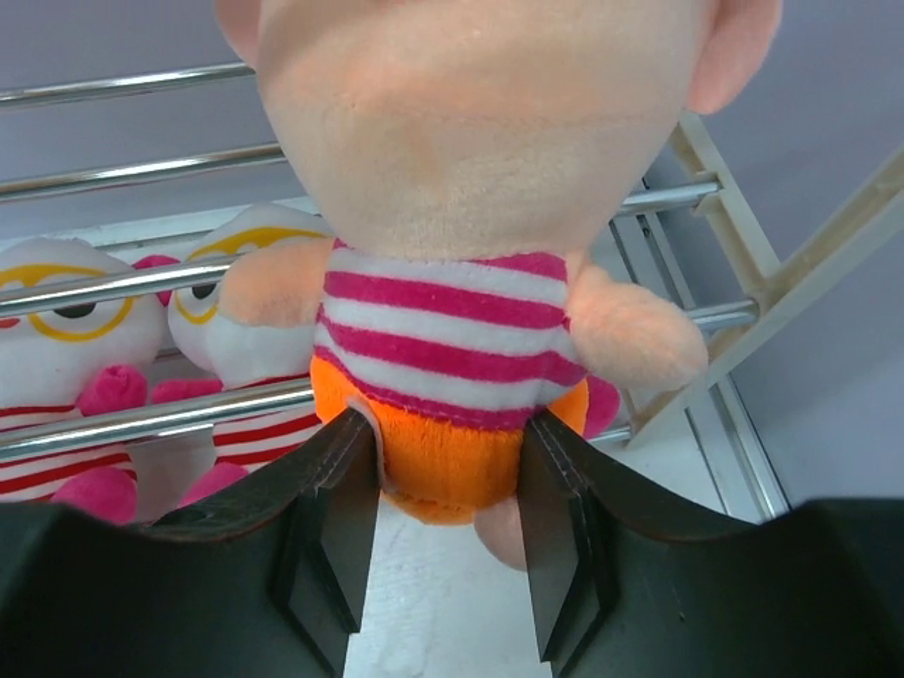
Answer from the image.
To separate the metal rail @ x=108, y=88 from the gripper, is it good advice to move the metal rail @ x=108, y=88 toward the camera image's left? yes
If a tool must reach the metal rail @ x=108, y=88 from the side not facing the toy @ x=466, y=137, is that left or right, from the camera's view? left
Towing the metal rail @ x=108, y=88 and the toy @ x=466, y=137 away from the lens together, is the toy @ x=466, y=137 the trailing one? yes
